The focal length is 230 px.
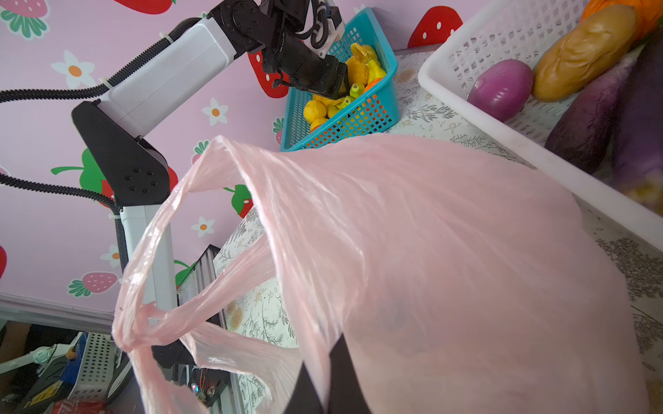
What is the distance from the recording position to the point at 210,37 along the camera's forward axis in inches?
12.01

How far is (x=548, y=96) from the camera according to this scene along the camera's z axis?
267 millimetres

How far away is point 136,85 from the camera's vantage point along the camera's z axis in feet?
0.926

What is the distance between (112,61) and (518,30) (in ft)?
2.388

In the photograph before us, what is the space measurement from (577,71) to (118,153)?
1.683 feet

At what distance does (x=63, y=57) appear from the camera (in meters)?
0.453

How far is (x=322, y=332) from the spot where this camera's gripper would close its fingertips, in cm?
1.5

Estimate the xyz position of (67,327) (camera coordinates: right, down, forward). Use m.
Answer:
(-0.638, 0.291, 0.571)

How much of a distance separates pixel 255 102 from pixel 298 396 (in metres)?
0.696

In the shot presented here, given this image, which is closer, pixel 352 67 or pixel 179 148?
pixel 352 67

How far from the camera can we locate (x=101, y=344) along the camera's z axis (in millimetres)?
733

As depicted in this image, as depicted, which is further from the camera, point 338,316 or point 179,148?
point 179,148

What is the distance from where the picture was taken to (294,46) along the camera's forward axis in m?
0.375

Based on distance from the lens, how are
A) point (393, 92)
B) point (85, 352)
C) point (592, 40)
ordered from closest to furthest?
point (592, 40)
point (393, 92)
point (85, 352)

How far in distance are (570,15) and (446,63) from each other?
15.8 cm

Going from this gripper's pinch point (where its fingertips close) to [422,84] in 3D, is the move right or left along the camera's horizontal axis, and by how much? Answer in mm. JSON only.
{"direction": "right", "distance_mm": 126}

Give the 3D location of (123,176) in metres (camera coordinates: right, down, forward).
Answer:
(-0.251, -0.028, 0.286)

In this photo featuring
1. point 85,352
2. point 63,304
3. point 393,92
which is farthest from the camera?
point 85,352

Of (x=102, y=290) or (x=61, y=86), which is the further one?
(x=102, y=290)

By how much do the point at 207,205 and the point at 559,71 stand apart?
2.487 feet

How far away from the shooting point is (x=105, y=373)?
2.232ft

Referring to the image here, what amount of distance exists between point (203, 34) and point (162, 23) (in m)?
0.328

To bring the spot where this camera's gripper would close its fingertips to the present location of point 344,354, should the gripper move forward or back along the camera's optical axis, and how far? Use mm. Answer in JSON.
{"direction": "back", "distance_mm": 21}

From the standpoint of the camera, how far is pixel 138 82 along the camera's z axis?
283 millimetres

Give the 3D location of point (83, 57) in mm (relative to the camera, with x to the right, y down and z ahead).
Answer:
(-489, -271, 466)

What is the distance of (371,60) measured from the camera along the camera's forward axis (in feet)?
1.510

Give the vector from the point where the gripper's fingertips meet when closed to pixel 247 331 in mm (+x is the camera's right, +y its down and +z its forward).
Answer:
(-150, 181, 347)
